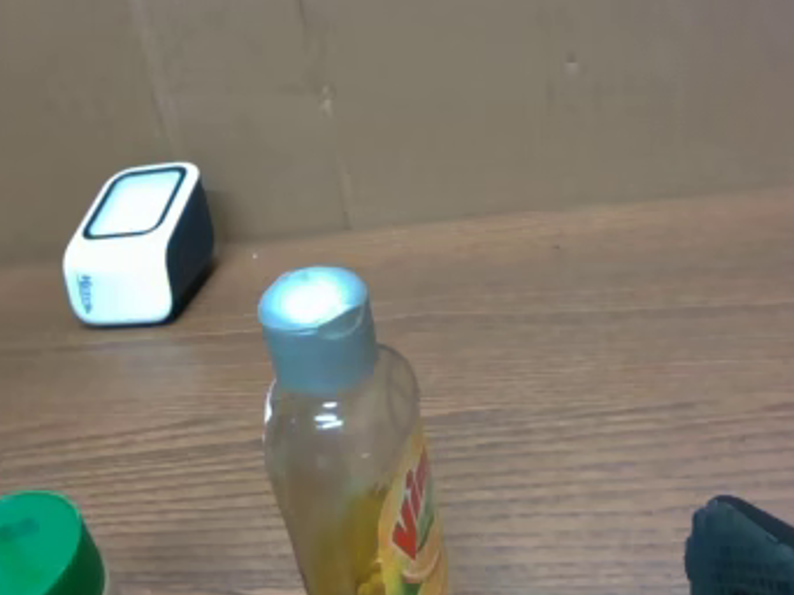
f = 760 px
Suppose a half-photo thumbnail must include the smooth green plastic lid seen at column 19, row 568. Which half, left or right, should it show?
left
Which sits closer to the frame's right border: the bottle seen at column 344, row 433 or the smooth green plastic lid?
the bottle
